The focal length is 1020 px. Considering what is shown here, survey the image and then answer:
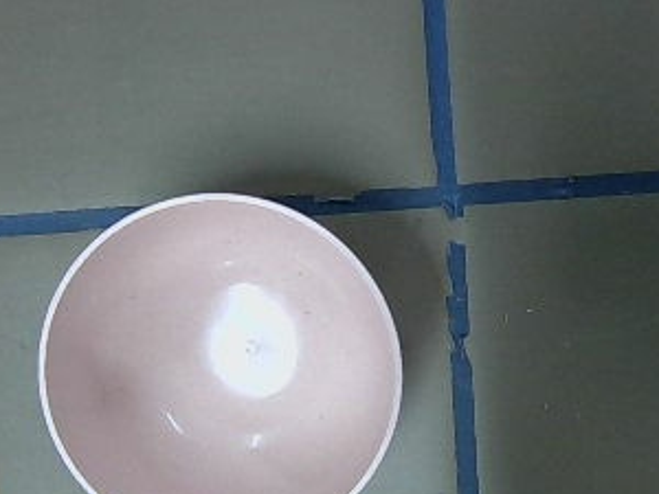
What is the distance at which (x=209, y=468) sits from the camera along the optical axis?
1.531ft

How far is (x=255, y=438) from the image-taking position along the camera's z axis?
47.5cm

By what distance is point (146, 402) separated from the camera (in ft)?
1.56

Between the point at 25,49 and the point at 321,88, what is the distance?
0.14m

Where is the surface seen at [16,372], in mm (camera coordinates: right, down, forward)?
(-148, 60, 495)

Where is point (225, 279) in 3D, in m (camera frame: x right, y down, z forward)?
(-0.048, 0.015, 0.475)

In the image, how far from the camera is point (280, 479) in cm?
45.6

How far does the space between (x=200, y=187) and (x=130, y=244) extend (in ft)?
0.17

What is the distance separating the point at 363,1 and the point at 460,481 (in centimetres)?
22.7

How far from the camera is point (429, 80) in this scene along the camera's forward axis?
0.47 meters

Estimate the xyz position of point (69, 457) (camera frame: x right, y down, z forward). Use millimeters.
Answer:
(-107, 87, 424)

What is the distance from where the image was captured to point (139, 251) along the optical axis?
451 millimetres

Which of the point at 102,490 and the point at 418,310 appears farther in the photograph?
the point at 418,310

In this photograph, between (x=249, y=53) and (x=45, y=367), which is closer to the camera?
(x=45, y=367)

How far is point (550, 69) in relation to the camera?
460 millimetres

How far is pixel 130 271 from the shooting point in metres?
0.46

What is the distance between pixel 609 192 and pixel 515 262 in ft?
0.17

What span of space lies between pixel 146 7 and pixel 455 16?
5.50 inches

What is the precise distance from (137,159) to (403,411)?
17.0 centimetres

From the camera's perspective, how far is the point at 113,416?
46.0 centimetres

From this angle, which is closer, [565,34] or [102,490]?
[102,490]
